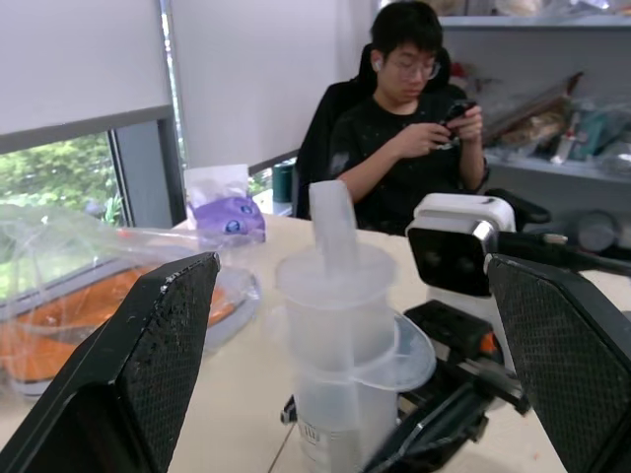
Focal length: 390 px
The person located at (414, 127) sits 0.915 meters from the camera.
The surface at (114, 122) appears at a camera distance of 0.749 meters.
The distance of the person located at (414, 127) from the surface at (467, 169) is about 0.276 meters.
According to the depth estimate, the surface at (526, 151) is 1.370 meters from the camera.
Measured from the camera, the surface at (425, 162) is 1.050 meters away.
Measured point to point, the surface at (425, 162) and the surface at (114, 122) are 0.751 meters apart.
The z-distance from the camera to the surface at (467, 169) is 1.096 meters.
